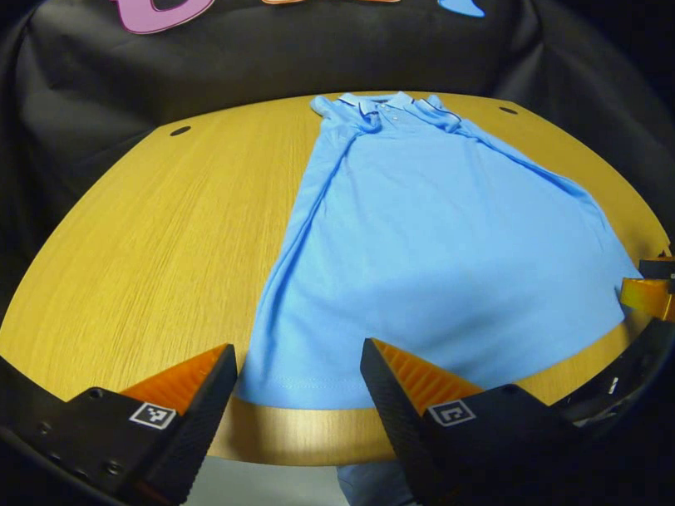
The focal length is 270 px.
point [151, 236] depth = 9 in
range offset point [76, 212] behind the desk at [158, 253] = 3 in
point [87, 233] z-depth = 10 in
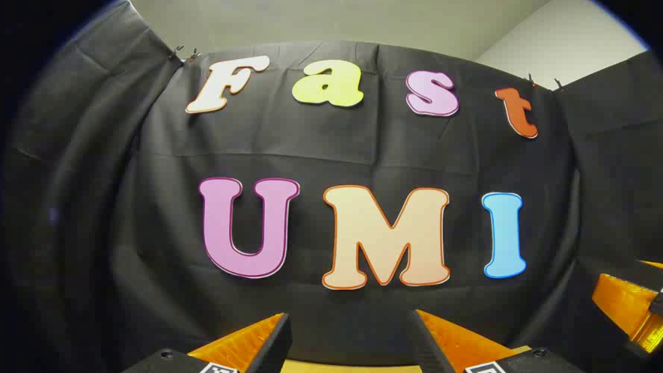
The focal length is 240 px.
point [242, 296] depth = 22 in
range offset point [228, 190] behind point [394, 296] = 3 in
point [527, 259] z-depth = 20 in
